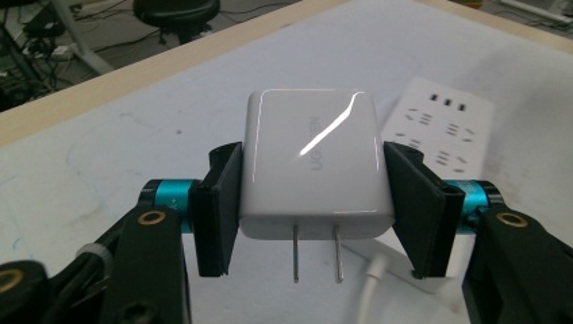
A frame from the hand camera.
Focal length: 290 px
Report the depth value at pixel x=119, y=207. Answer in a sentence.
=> Pixel x=119, y=207 sits 0.234 meters from the camera.
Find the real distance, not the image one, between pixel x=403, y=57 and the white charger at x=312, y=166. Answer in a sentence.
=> In the real scene, pixel x=403, y=57 and the white charger at x=312, y=166 are separated by 0.381 meters, point to point.
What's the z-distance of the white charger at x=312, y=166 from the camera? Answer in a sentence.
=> By my estimate, the white charger at x=312, y=166 is 0.098 meters from the camera.
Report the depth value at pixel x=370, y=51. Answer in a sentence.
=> Pixel x=370, y=51 sits 0.417 meters from the camera.
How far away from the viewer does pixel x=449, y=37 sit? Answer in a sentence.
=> Seen from the camera, pixel x=449, y=37 lies at a depth of 0.461 meters.
